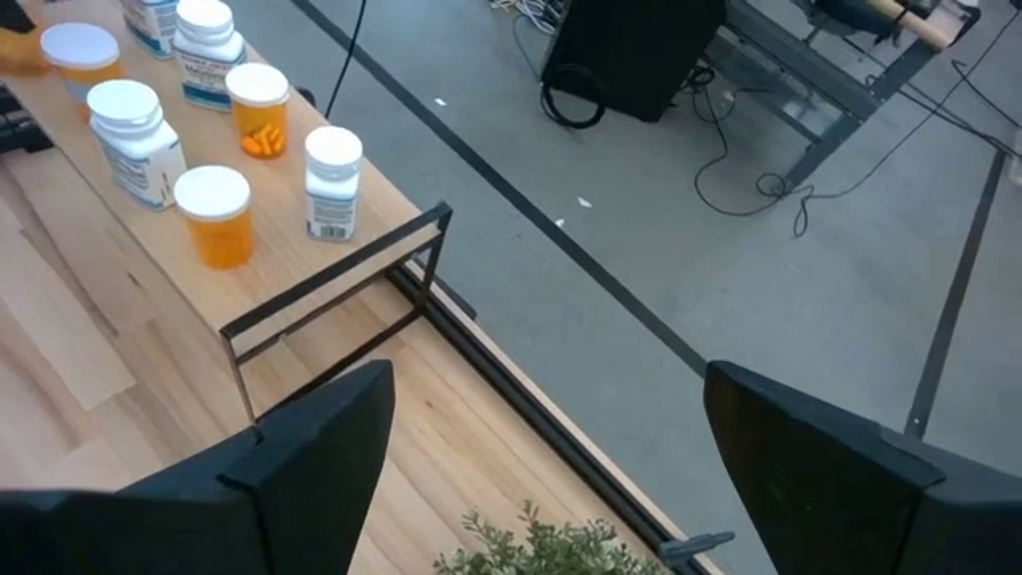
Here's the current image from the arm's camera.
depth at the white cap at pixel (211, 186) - 0.35 meters.
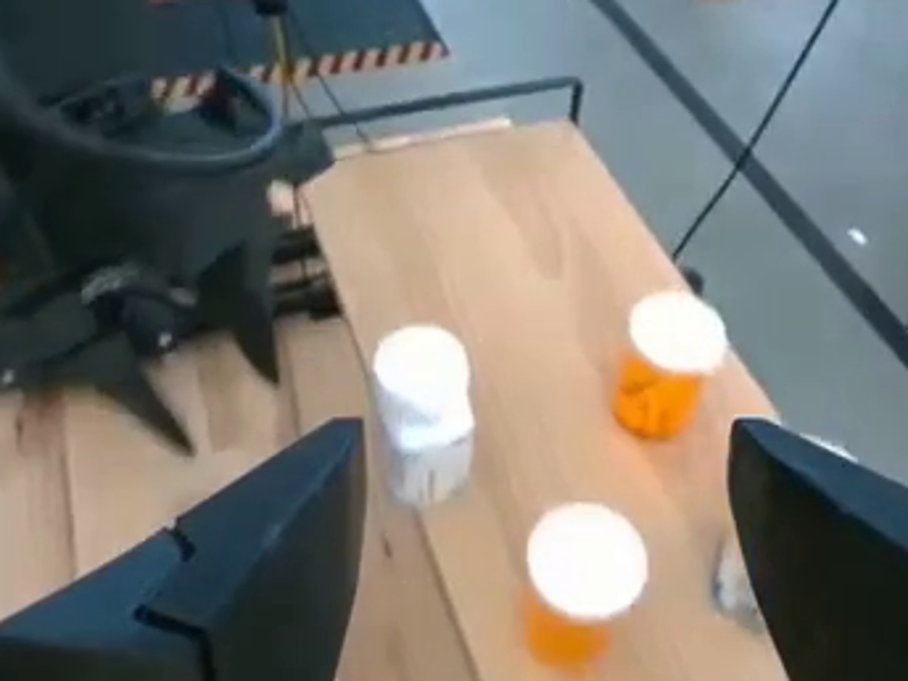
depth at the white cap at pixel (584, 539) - 0.33 meters.
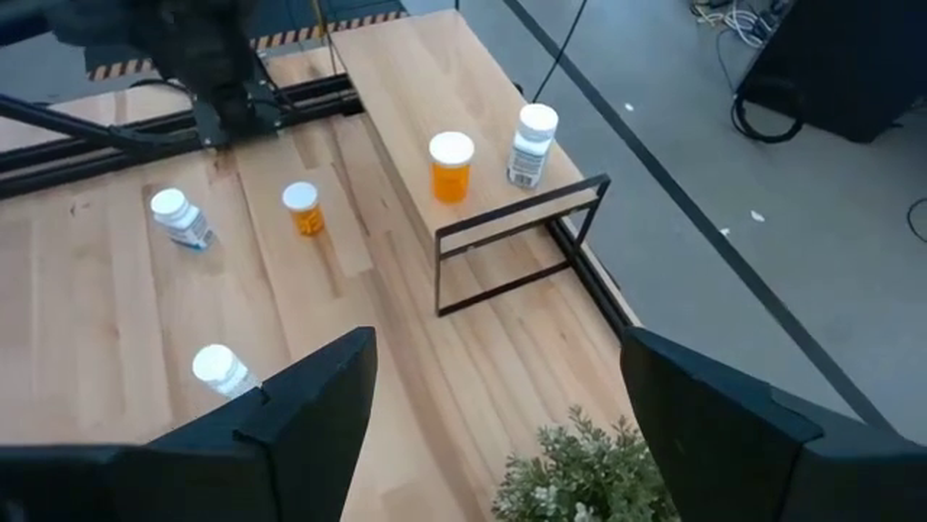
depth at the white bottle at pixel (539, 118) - 0.47 meters.
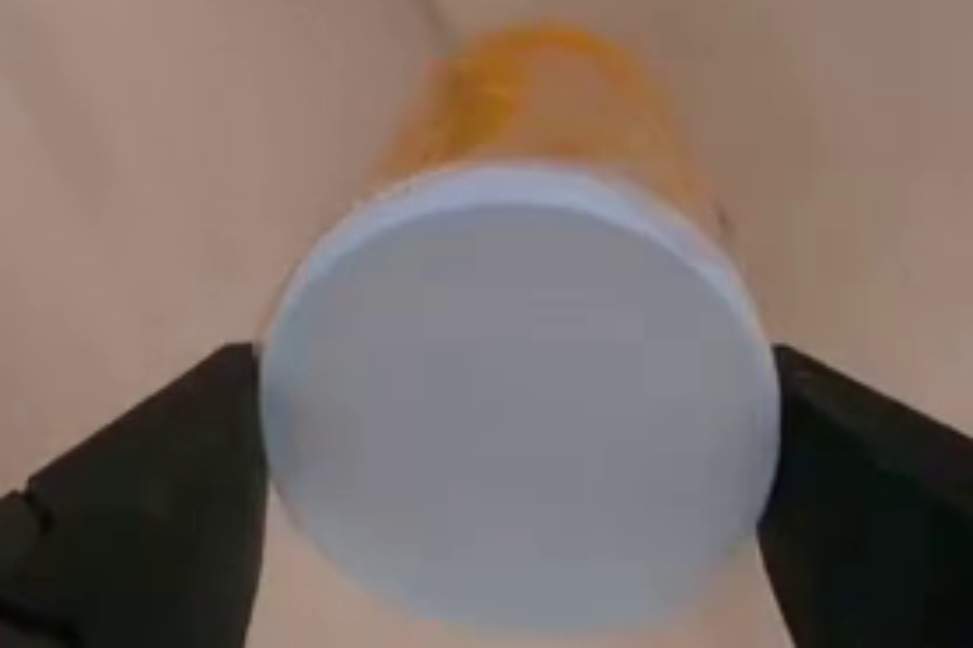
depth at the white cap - 0.09 meters.
